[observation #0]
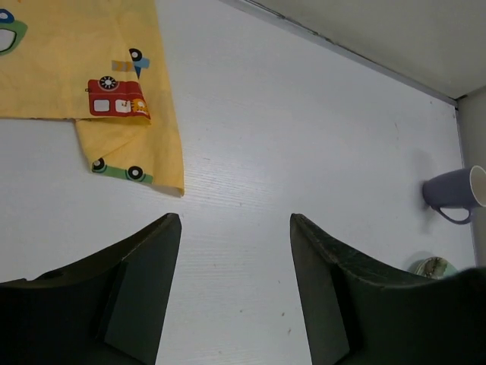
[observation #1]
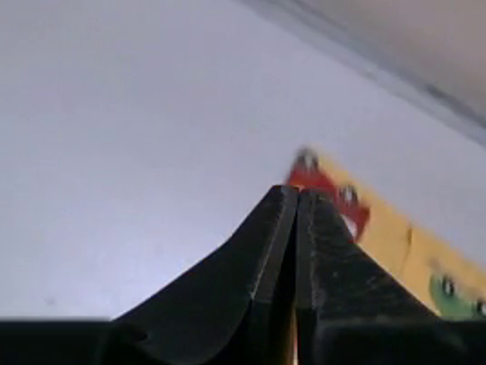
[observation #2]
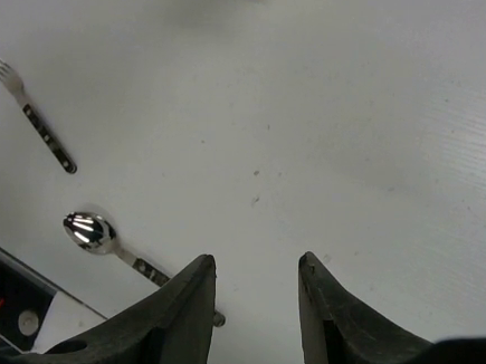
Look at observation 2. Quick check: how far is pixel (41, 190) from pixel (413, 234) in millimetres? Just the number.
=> 424
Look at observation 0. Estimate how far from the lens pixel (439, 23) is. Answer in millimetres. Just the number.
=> 560
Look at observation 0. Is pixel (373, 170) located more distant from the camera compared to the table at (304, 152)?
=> Yes.
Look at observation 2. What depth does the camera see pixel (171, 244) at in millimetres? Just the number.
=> 457
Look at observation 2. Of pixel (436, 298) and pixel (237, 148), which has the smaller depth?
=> pixel (436, 298)
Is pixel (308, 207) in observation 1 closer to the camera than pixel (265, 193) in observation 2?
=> Yes.
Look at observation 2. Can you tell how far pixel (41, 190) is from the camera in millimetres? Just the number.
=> 541
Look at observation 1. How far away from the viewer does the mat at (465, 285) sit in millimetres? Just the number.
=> 651
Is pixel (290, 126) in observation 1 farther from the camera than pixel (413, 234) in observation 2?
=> Yes.
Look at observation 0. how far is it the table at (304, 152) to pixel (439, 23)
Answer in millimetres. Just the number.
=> 372
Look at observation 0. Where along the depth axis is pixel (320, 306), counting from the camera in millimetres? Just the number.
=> 90
